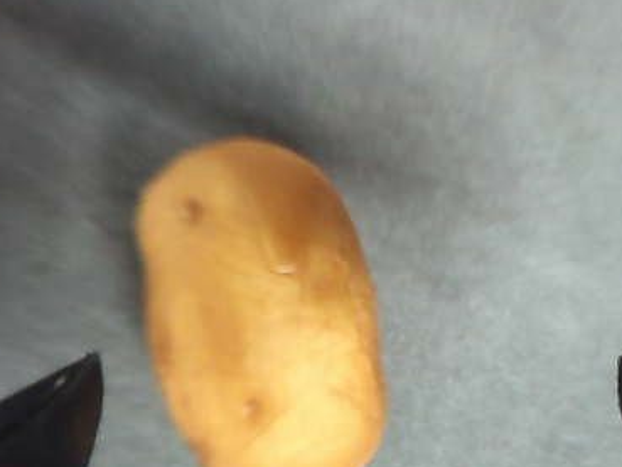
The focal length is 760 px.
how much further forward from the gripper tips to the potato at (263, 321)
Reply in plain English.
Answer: The forward distance from the fingertips along the approach axis to the potato at (263, 321) is 40 millimetres.
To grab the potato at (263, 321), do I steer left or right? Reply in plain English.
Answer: Aligning the TCP with the potato at (263, 321) requires a shift to the left.
